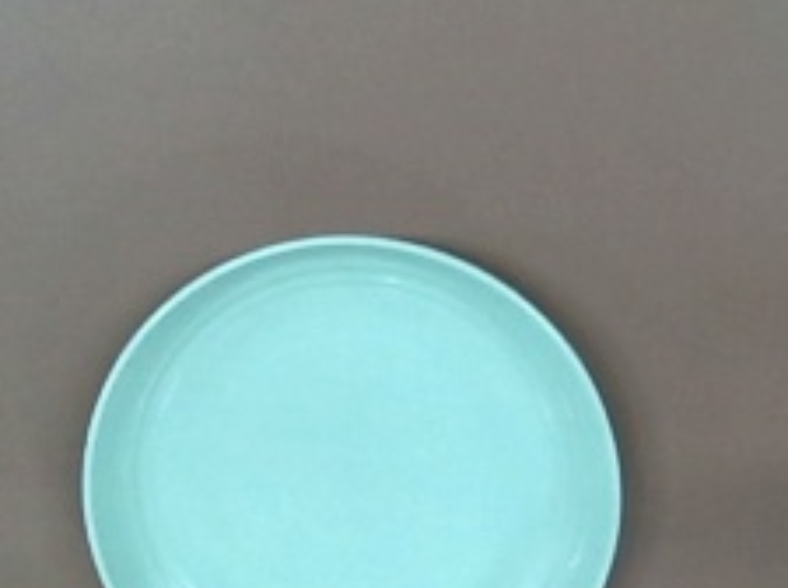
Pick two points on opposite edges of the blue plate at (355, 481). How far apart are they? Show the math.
Physical size ≈ 19.8 cm
Edge pixels: (85, 491), (618, 491)
Size in pixels = 618 - 85 = 533 px
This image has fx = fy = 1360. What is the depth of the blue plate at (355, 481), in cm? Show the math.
Depth = focal length * physical size / size in pixels = 1360 * 19.8 / 533 = 50.5 cm
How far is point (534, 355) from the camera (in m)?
0.500
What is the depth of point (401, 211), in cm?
49.9
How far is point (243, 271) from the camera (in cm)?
48.6
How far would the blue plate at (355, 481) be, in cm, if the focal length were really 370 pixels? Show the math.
Depth = focal length * physical size / size in pixels = 370 * 19.8 / 533 = 13.7 cm
